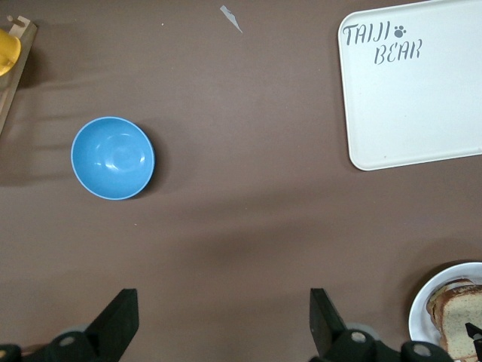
[request] Lateral offset, tool tip to the blue bowl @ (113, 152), in m?
[reply] 0.218 metres to the left.
[request] Give the vertical distance between the gripper's pointing direction and the blue bowl in the hand-mounted camera view. (in m)
[reply] 0.087 metres up.
[request] How much approach distance remains between the fingertips and the blue bowl, in m?
[reply] 0.352 metres.
